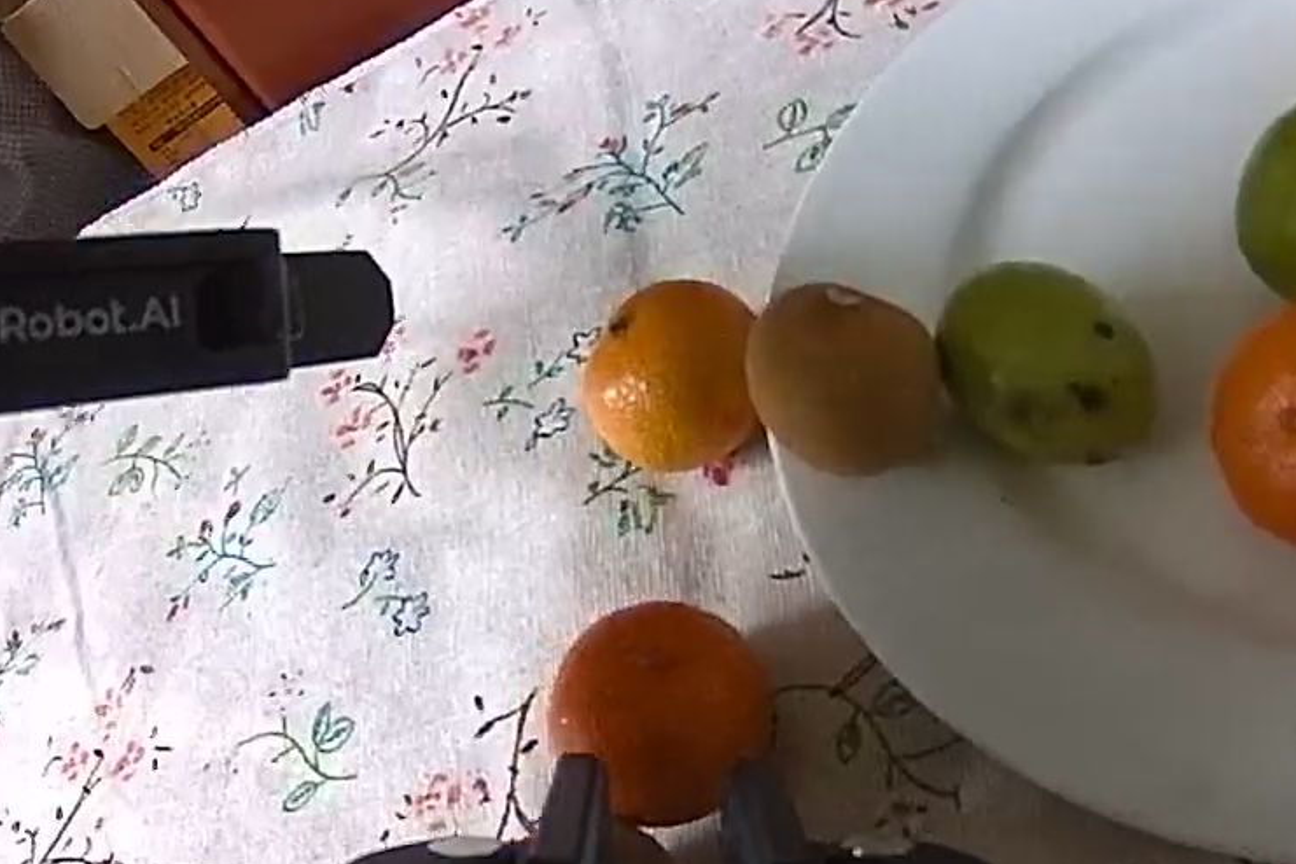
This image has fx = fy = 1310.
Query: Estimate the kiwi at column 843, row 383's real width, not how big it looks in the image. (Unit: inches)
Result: 1.1 in.
